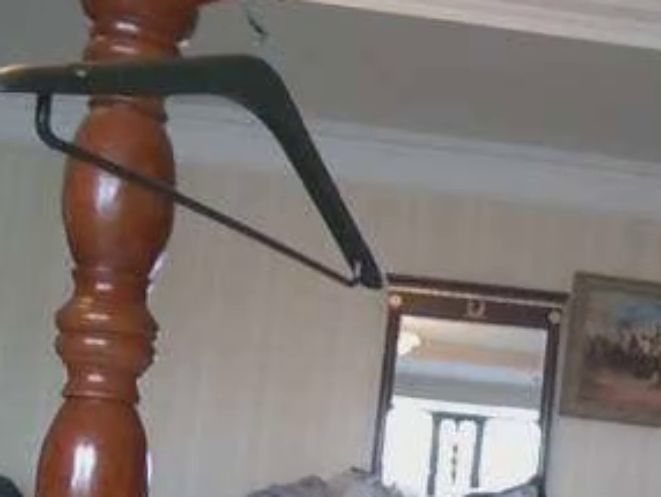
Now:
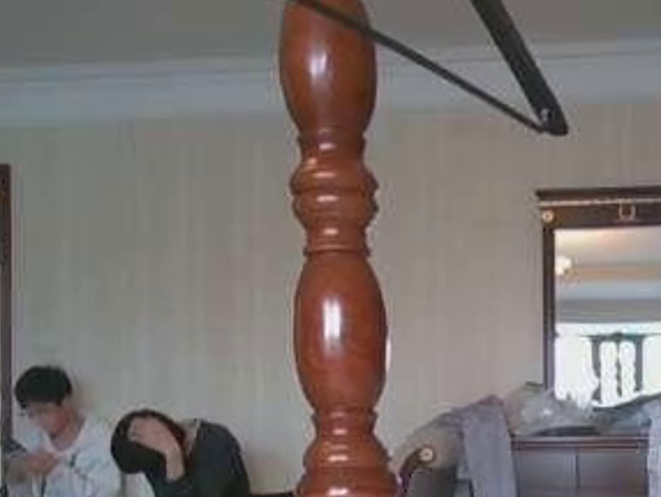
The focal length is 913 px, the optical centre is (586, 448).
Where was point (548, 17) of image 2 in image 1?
[419, 108]
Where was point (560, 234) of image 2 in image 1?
[407, 319]
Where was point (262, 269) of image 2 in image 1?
hidden
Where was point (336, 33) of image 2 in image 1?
[130, 170]
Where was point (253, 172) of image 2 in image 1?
hidden
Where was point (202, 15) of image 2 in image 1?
[50, 42]
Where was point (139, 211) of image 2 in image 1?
out of view
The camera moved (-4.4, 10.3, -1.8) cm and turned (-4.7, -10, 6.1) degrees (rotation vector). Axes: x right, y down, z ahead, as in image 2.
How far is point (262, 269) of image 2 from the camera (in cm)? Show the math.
Same point in image 1: hidden, so can't triangulate
Estimated depth ≈ 390.9 cm
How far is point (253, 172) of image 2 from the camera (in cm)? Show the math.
Same point in image 1: hidden, so can't triangulate
Estimated depth ≈ 391.3 cm
